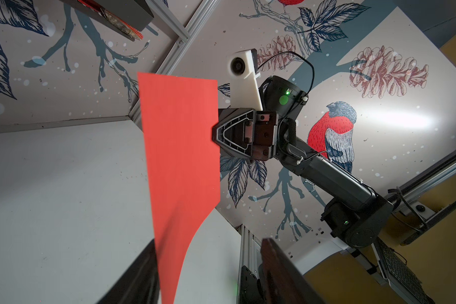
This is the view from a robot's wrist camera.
<question>you're the gripper. is the paper near [181, 145] less than 14 cm from your fingertips? True or false?</question>
<answer>true</answer>
